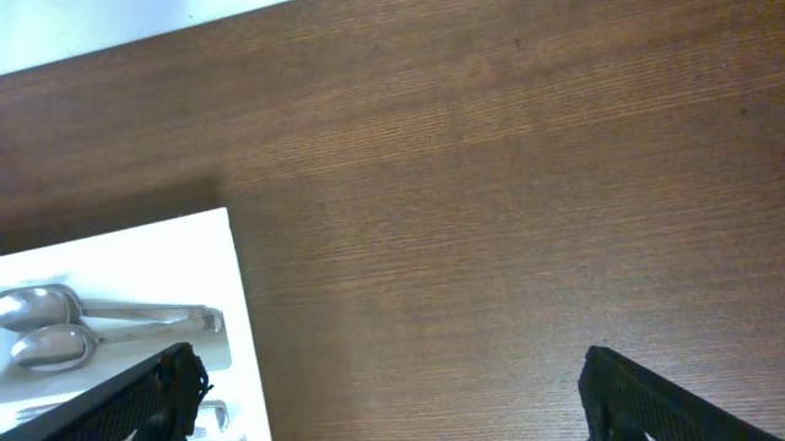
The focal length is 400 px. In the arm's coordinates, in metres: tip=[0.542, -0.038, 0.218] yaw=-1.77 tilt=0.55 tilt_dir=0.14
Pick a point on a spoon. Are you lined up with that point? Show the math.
Spoon: pixel (58, 347)
Spot straight below the gripper: (447, 288)
Error right in the image ≈ -0.320 m
Error up in the image ≈ -0.053 m
Image right, in the arm's axes = (cos(yaw), sin(yaw)) = (cos(-1.77), sin(-1.77)) = (-0.198, -0.980)
Image up, in the arm's axes = (-sin(yaw), cos(yaw)) = (0.980, -0.198)
Move = error right · image right + error up · image up = -0.320 · (-0.198, -0.980) + (-0.053) · (0.980, -0.198) = (0.011, 0.324) m
Goal = tip + move = (0.542, -0.038) + (0.011, 0.324) = (0.553, 0.286) m
Distance to move = √(0.011² + 0.324²) = 0.324 m
Lined up (within 0.02 m)? 0.324 ≥ 0.02, so no
